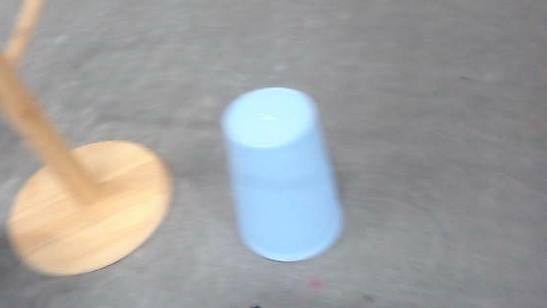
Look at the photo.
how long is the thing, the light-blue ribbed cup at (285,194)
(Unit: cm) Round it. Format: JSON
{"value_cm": 13}

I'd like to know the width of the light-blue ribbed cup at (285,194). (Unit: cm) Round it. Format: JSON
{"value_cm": 7}

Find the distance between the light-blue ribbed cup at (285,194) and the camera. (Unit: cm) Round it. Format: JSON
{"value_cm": 29}

